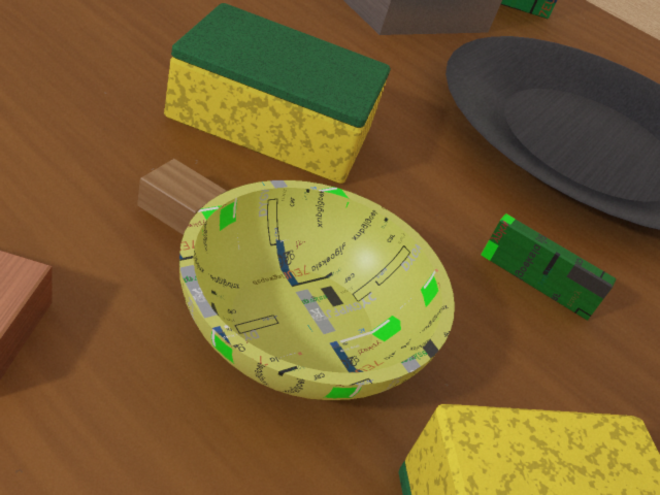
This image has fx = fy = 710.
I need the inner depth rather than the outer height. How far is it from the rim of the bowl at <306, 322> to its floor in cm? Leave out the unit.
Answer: 2.9
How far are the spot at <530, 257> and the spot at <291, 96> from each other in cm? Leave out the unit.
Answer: 13.2
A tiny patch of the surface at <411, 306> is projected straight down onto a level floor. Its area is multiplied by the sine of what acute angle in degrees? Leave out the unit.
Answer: 34
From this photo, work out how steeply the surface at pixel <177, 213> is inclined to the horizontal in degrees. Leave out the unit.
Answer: 90
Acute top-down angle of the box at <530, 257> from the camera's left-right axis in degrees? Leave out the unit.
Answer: 34
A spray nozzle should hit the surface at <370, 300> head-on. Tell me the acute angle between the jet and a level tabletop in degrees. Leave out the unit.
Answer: 50
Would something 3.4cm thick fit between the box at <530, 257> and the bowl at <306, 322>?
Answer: yep
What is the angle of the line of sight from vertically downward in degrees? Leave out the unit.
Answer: 50
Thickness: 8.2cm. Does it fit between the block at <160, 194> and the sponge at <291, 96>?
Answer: nope
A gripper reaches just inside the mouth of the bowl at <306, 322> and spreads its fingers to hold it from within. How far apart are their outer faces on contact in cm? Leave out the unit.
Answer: 9.2
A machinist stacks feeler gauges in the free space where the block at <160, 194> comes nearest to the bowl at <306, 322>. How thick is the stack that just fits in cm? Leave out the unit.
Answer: 1.4
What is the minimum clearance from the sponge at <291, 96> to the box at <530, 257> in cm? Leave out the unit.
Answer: 7.5
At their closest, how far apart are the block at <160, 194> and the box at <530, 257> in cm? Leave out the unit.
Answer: 12.4
